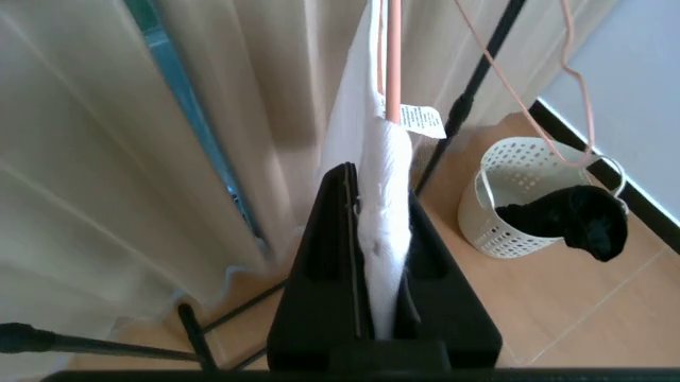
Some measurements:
Looking at this photo, is the spot at pixel (x=219, y=58) farther from the camera than the spot at pixel (x=524, y=66)? Yes or no? No.
Looking at this photo, is the spot at pixel (x=132, y=183) farther from the camera than the spot at pixel (x=326, y=96)? Yes or no? No.
Looking at this photo, is the spot at pixel (x=495, y=125) farther from the camera than the spot at pixel (x=259, y=108)? Yes or no? Yes.
Between the spot at pixel (x=521, y=293) and the spot at pixel (x=132, y=183), what's the distance in cm? Digits only. 128.5
Where along the depth axis is the spot at pixel (x=521, y=293), counting from the camera in cm? Digits only. 126.4
distance from the spot at pixel (x=259, y=108) to the spot at pixel (x=495, y=125) in cm? Digits only. 135.1
